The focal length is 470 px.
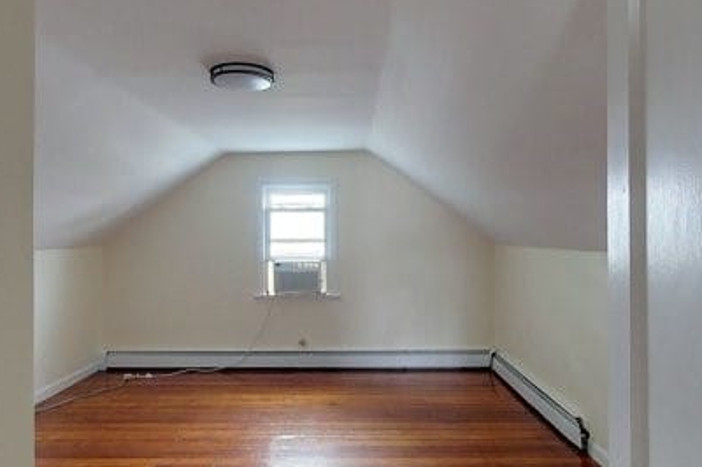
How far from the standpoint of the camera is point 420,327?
442 cm

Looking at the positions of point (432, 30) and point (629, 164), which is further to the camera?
point (432, 30)

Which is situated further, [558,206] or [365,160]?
[365,160]

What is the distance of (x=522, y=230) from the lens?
3.21m

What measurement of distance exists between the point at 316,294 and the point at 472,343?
4.98ft

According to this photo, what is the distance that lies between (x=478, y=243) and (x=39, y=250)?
11.9 feet

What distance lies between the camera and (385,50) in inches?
78.7

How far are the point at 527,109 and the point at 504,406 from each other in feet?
8.09

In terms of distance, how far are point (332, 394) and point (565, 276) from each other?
1933mm

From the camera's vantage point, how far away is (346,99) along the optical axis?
2.73 m

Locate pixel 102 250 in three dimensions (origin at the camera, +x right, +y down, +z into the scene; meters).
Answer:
(-2.34, 0.16, 4.45)

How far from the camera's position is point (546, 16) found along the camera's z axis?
1.23 m

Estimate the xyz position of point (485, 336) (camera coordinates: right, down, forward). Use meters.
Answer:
(1.24, 0.95, 4.40)

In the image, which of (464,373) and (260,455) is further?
(464,373)

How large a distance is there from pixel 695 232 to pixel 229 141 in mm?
3573

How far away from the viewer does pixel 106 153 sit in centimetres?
282

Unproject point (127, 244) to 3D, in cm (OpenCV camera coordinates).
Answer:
(-212, 11, 448)

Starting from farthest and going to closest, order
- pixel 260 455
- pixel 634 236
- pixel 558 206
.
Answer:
1. pixel 260 455
2. pixel 558 206
3. pixel 634 236

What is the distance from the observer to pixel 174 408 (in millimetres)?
3457

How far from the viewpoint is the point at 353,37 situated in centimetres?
188

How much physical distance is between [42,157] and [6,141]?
6.85ft

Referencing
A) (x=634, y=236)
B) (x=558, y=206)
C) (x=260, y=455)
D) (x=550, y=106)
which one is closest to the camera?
(x=634, y=236)

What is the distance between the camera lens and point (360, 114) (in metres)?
3.09
